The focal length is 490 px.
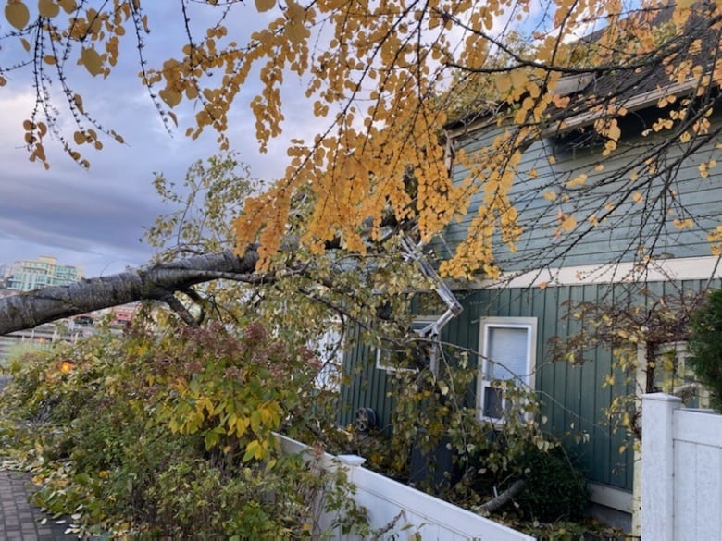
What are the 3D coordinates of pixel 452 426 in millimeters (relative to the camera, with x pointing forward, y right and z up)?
(5199, 977, -1676)

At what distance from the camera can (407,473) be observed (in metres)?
6.45

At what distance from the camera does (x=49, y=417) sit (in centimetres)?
701

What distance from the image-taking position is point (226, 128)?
2.92 meters

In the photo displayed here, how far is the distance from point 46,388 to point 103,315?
2140mm

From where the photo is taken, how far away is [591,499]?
5.55 metres

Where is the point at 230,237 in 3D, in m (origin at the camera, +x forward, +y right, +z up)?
(7.27, -1.96, 0.50)

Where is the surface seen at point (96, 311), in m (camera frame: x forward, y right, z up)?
(5.38, -2.93, -0.45)

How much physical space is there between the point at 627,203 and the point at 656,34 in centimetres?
202

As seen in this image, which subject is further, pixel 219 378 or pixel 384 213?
pixel 384 213

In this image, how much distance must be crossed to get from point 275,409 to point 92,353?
181 inches

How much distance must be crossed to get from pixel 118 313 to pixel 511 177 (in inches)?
191

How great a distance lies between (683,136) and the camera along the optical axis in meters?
4.00

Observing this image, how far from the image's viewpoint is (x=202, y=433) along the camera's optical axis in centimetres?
391

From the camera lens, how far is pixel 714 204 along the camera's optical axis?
17.6 feet

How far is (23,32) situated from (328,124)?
5.43ft

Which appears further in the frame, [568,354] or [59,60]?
[568,354]

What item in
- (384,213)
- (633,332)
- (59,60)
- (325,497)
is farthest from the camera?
(384,213)

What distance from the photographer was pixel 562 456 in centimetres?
564

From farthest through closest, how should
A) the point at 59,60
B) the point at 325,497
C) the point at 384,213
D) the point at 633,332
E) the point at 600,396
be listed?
the point at 384,213 → the point at 600,396 → the point at 633,332 → the point at 325,497 → the point at 59,60

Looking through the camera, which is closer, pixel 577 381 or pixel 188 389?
pixel 188 389

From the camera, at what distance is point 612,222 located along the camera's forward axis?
6.25 metres

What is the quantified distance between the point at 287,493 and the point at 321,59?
2813 mm
